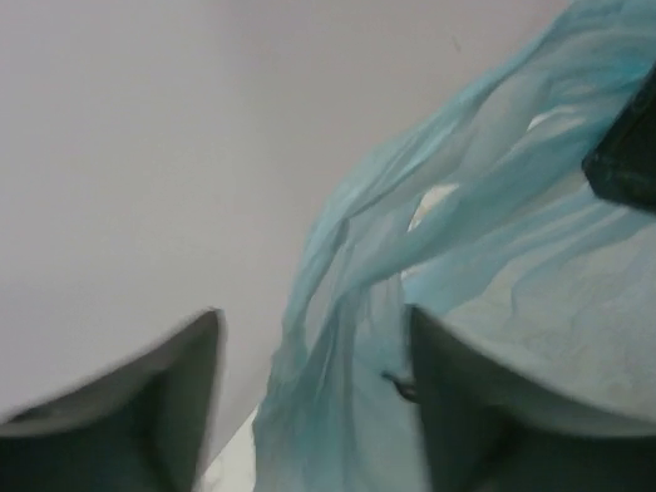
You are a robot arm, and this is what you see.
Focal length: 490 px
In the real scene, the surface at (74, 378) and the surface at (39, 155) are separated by eighteen inches, point to point.
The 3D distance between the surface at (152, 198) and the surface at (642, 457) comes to twenty inches.
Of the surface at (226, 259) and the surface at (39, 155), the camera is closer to the surface at (39, 155).
